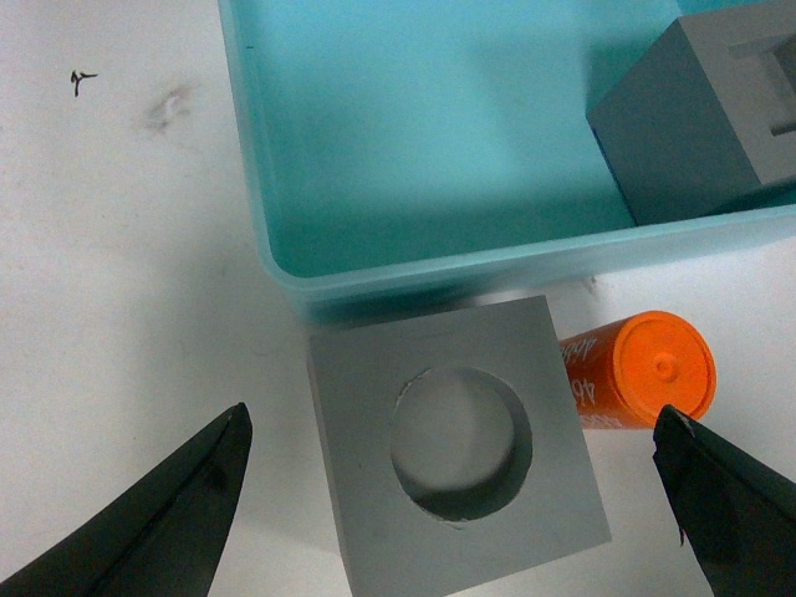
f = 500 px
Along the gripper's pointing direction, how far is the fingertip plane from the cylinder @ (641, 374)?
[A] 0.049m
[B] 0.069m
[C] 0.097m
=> [B]
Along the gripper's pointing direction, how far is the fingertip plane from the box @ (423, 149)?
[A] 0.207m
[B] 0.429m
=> [A]
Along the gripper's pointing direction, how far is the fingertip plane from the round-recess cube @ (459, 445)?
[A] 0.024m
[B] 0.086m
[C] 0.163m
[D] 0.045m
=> [D]
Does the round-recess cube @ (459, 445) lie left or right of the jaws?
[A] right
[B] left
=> [A]
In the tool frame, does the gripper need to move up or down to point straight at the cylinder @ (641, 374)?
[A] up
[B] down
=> [B]
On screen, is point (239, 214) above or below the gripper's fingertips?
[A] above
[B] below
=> [A]
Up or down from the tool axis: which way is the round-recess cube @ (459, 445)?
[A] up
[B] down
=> [B]
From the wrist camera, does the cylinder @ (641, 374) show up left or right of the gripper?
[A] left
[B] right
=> [B]
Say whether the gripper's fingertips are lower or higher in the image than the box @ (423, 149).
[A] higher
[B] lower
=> [B]
